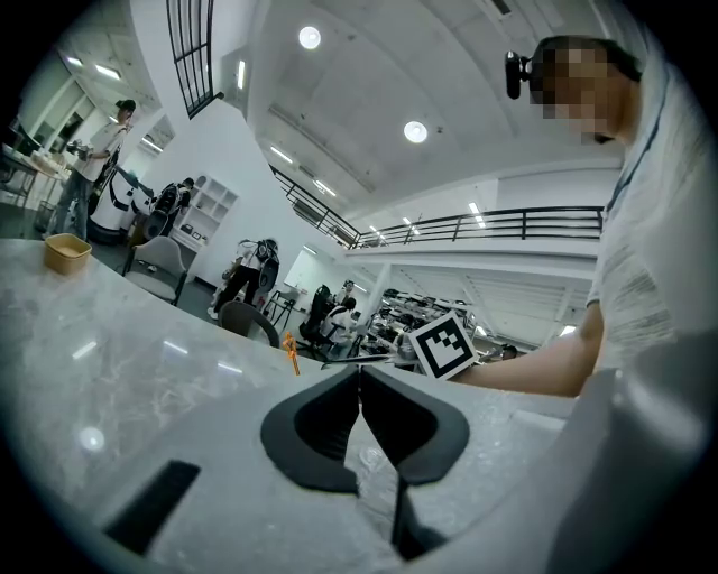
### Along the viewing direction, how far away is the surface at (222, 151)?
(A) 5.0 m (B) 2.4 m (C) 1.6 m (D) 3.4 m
B

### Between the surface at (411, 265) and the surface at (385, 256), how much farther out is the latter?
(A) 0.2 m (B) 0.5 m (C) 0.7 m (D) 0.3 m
C

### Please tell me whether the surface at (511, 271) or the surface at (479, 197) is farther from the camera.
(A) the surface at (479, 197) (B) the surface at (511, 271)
A

